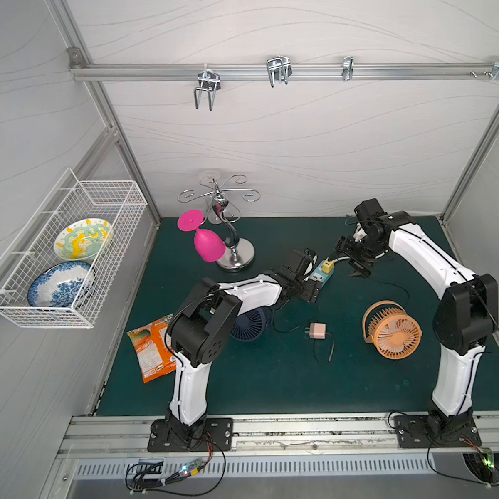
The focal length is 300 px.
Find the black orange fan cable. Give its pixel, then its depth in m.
(397, 285), 1.035 m
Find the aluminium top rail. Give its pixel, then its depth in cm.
(80, 71), 78.7 cm
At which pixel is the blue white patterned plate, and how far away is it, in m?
(57, 285), 0.636 m
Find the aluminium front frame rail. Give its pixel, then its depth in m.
(88, 438), 0.760 m
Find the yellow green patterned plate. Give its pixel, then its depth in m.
(81, 240), 0.714 m
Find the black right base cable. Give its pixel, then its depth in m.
(487, 460), 0.730 m
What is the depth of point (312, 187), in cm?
118.2
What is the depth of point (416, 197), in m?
1.21
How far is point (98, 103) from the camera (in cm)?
88.0
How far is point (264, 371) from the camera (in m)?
0.85
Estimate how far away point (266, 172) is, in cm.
111.3
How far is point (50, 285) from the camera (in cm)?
62.8
